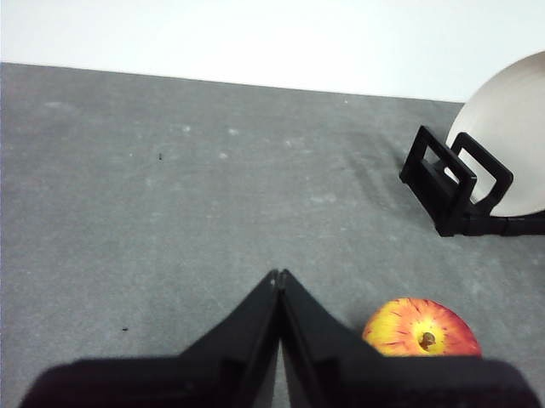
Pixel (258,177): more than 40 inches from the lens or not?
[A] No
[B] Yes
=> [A]
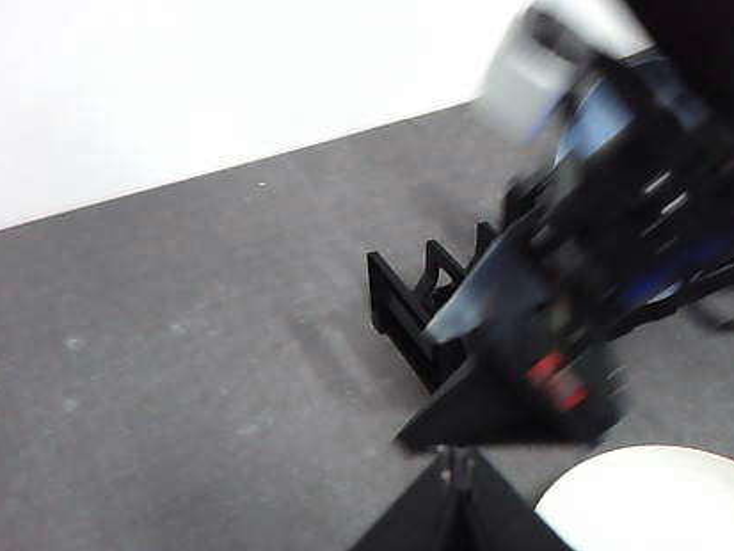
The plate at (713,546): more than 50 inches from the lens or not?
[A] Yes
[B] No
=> [B]
